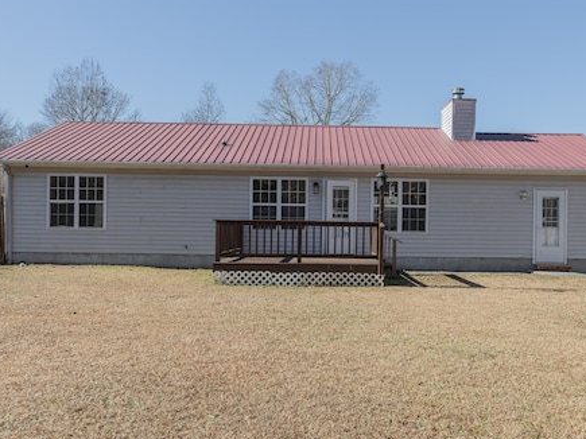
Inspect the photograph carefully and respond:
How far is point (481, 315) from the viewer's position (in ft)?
24.9

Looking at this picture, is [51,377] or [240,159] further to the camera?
[240,159]

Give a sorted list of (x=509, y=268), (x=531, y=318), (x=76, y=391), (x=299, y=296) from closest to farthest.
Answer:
(x=76, y=391)
(x=531, y=318)
(x=299, y=296)
(x=509, y=268)

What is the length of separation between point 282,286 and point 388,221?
4.35m

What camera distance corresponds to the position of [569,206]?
1363 centimetres

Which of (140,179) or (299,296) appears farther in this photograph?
(140,179)

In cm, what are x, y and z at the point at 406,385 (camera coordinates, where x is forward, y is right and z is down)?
(435, 95, 139)

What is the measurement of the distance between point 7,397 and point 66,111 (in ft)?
125

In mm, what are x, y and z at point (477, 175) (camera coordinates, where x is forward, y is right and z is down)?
(13707, 4883, -1159)

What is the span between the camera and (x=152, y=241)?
46.8ft

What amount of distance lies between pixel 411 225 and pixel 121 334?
364 inches

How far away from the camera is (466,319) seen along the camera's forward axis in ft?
23.8

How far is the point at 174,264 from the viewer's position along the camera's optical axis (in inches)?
560

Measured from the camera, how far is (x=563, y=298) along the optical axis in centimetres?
946

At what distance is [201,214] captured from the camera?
14.2 metres

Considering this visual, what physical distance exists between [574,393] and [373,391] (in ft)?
5.41

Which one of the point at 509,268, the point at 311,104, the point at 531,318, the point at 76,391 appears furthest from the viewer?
the point at 311,104

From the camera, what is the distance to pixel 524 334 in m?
6.36

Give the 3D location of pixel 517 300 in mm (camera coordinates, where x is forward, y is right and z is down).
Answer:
(9072, 3974, 1440)

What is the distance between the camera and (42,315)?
7.35 meters

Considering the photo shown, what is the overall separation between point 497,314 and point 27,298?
24.3ft

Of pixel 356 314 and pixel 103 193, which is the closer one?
pixel 356 314

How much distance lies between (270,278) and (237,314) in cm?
337
